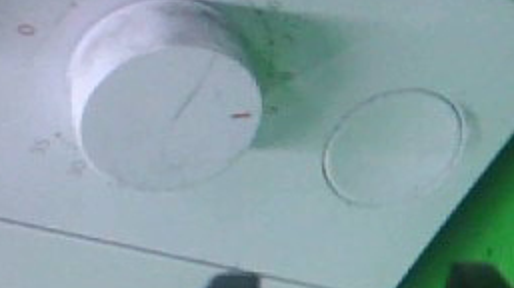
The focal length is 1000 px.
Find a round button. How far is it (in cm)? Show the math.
Position in the image: (393, 149)
Endpoints: (325, 152), (465, 142)
Apparent span = sqrt((465 - 325)**2 + (152 - 142)**2) = 140 px
Actual span ~ 3.4 cm
Distance = focal length * actual span / apparent span = 1000 * 3.4 / 140 = 24.3 cm
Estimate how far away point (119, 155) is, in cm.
19.6
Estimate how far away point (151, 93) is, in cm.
18.9
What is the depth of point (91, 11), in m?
0.193
